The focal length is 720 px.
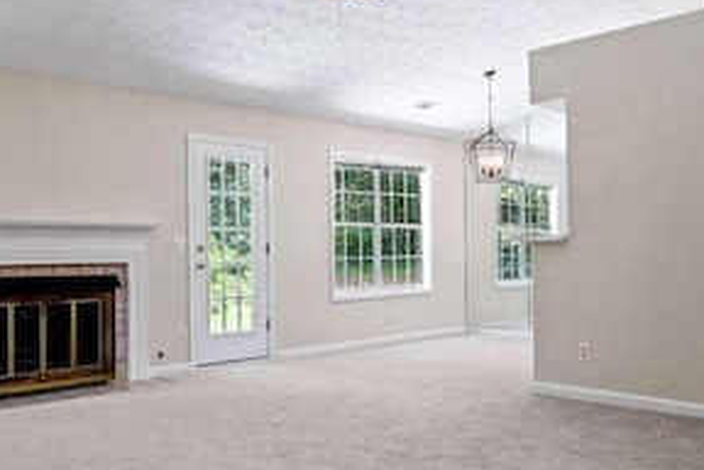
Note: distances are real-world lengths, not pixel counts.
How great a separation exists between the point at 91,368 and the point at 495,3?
4376 millimetres

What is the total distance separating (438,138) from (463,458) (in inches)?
234

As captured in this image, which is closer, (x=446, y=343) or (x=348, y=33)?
(x=348, y=33)

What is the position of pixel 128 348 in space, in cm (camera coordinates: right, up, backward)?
(-191, -98, -605)

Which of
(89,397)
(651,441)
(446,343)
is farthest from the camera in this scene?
(446,343)

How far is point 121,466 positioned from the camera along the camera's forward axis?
142 inches

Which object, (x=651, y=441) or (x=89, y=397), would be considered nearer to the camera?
(x=651, y=441)

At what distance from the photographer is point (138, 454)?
3838mm

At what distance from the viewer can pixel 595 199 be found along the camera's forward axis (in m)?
5.13

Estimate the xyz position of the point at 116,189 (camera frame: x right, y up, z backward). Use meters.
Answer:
(-2.01, 0.38, -6.11)

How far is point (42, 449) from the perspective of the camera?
395cm

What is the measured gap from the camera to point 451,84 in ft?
24.2

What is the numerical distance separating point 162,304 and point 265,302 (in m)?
1.16

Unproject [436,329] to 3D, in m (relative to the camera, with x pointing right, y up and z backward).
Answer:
(1.05, -1.19, -8.98)

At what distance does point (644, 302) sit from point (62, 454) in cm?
376

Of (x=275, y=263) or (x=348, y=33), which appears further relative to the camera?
(x=275, y=263)

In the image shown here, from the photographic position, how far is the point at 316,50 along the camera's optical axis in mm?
6129

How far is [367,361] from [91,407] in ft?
9.36

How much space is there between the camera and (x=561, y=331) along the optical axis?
532 centimetres

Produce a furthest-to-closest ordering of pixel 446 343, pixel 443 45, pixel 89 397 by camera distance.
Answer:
pixel 446 343 > pixel 443 45 > pixel 89 397

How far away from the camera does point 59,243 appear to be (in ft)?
18.5

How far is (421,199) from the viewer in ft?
29.5

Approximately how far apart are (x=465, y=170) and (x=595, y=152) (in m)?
4.32
